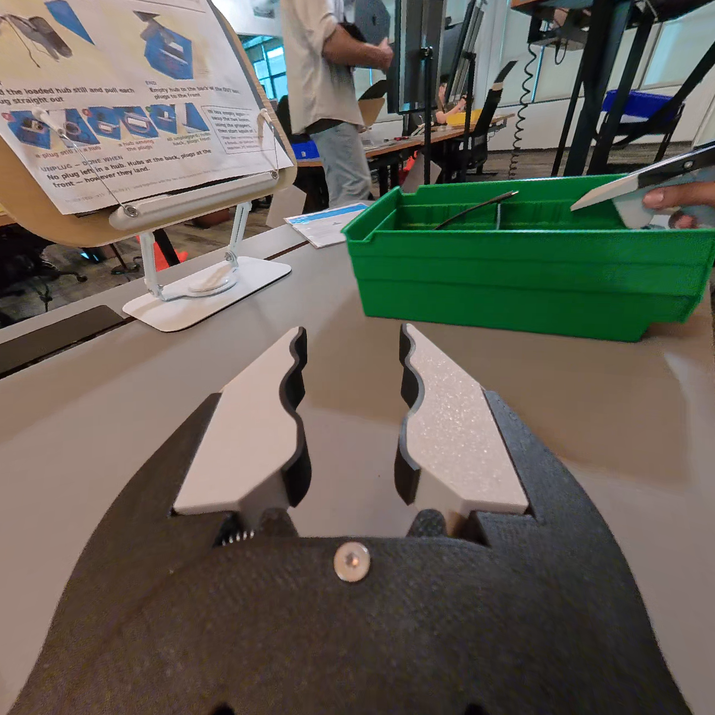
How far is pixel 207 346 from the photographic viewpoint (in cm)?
34.8

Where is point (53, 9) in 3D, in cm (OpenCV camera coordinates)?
(-27.5, -31.5, 27.2)

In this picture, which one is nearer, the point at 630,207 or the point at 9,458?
the point at 9,458

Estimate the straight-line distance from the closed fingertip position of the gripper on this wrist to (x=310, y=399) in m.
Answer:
0.128

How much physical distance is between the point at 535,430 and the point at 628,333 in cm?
14.6

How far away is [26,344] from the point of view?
40.1cm

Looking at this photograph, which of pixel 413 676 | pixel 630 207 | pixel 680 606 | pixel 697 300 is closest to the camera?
pixel 413 676

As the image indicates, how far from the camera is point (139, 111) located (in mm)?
307

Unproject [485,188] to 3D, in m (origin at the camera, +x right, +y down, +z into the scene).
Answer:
(0.170, -0.226, 0.400)

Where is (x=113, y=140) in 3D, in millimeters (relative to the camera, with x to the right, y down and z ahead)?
(-235, -208, 288)

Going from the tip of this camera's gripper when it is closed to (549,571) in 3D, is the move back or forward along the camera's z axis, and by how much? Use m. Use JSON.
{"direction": "back", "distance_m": 0.100}

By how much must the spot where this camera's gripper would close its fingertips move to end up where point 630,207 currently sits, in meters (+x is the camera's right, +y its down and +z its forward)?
(0.308, -0.155, 0.186)

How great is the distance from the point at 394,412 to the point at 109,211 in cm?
32.8

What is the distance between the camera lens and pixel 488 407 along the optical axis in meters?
0.087

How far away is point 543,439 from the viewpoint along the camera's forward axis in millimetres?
207

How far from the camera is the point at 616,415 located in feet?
0.707

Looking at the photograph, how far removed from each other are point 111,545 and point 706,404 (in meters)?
0.335

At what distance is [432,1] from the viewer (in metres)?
0.997

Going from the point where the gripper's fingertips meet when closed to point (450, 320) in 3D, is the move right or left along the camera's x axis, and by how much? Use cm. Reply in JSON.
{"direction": "right", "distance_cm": 10.0}

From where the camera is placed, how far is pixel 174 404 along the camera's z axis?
275mm

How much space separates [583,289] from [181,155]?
42.2cm

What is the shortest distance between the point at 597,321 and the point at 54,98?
521 millimetres

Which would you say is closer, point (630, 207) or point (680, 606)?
point (680, 606)

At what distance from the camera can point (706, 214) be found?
303 mm

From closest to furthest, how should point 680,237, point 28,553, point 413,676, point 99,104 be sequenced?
point 413,676, point 28,553, point 680,237, point 99,104

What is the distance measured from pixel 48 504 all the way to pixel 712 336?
0.549 metres

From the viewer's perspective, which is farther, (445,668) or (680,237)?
(680,237)
